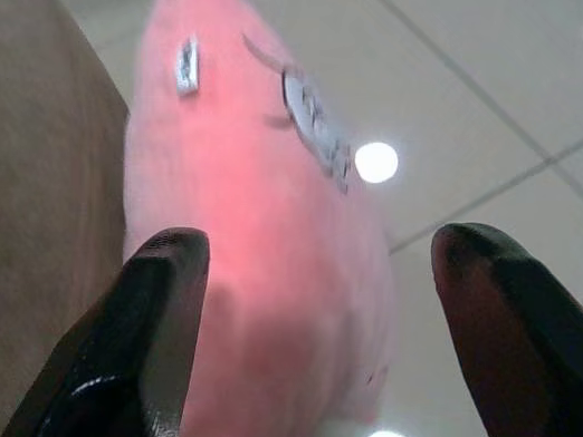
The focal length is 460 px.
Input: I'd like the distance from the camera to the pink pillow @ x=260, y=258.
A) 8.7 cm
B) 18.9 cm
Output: B
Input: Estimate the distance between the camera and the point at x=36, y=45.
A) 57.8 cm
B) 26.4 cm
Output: B
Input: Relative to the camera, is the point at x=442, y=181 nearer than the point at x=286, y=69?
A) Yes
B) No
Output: B
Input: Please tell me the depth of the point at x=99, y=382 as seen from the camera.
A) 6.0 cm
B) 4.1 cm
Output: A
